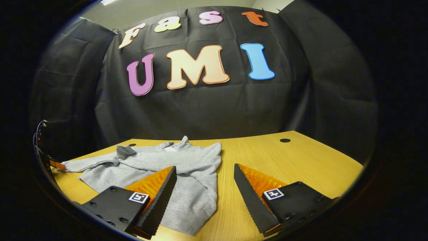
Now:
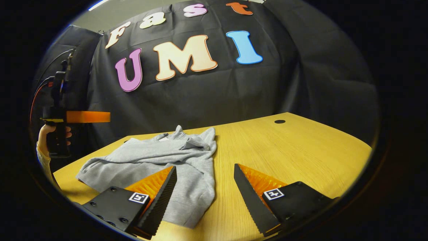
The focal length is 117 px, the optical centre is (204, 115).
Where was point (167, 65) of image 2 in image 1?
[179, 74]
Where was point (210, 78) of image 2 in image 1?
[221, 91]
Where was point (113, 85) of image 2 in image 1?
[123, 87]
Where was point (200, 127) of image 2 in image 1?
[206, 139]
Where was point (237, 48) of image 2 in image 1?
[250, 62]
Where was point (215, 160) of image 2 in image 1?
[219, 175]
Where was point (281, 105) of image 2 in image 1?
[287, 124]
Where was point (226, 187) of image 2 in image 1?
[227, 201]
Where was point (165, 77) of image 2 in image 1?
[176, 86]
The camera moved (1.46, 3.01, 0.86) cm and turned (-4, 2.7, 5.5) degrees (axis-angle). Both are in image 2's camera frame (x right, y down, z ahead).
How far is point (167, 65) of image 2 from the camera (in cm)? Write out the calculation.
Same point in image 1: (179, 74)
Lens distortion: too large to triangulate
Depth by eye ≈ 60.8 cm
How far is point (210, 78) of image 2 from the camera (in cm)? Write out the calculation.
Same point in image 1: (221, 91)
Lens distortion: too large to triangulate
Depth by eye ≈ 60.3 cm
